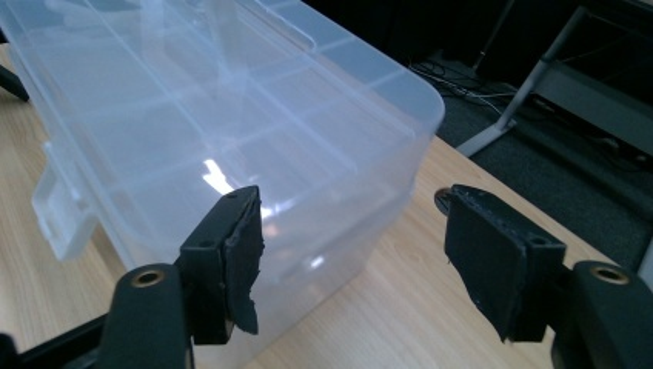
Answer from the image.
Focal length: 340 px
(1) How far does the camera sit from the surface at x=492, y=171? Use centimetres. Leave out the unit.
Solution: 144.9
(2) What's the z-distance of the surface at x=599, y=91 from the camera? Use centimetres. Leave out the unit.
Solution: 128.5
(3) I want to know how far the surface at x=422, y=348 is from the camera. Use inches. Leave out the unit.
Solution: 10.8
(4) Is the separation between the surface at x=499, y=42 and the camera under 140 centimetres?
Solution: No
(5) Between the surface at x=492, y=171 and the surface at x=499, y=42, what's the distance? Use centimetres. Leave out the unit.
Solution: 82.9
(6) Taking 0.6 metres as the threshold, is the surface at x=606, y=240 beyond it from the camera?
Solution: Yes
